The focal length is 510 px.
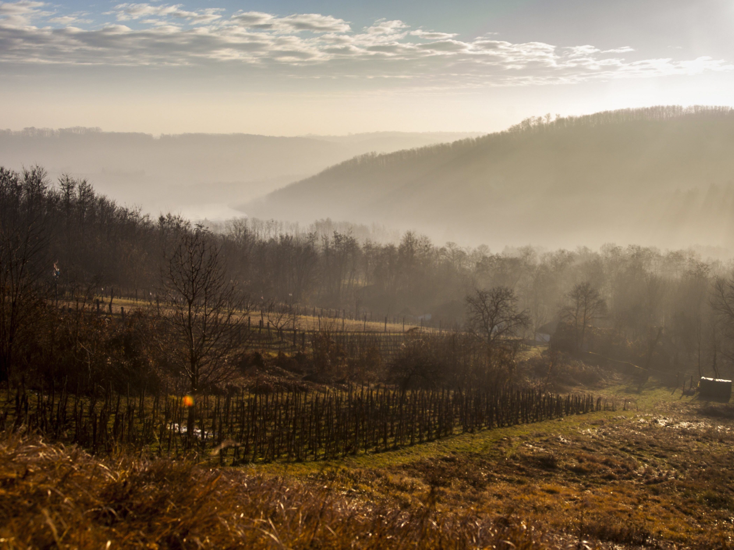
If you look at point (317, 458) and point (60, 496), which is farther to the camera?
point (317, 458)

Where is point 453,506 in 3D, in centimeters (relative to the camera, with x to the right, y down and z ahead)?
(230, 608, 1324)

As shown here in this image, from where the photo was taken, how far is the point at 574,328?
61.6 metres

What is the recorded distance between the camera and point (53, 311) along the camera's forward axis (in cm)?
2499

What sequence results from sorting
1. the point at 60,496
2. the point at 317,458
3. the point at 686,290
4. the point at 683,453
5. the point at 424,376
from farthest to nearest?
1. the point at 686,290
2. the point at 424,376
3. the point at 683,453
4. the point at 317,458
5. the point at 60,496

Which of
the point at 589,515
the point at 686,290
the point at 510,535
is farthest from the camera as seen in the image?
the point at 686,290

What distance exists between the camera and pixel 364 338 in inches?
1835

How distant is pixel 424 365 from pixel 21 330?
76.3 feet

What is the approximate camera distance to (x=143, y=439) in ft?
46.3

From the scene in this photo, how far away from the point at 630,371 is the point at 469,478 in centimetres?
4857

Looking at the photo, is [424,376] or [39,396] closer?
[39,396]

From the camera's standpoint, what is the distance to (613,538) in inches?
469

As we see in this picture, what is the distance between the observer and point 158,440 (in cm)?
1609

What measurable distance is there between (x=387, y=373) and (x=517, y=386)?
35.4 ft

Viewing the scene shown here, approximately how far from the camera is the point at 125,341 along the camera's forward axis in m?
25.9

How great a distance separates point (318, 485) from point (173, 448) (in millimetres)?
8915

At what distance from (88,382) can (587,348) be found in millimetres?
56511

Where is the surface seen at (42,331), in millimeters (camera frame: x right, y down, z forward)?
(-13805, 2434, 23025)

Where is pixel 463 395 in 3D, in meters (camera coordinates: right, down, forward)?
(6.10, 7.55, 31.50)

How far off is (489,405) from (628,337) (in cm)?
5271

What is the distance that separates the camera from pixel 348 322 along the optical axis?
197 feet

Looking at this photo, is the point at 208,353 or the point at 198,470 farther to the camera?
the point at 208,353

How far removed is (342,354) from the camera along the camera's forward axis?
3764 cm
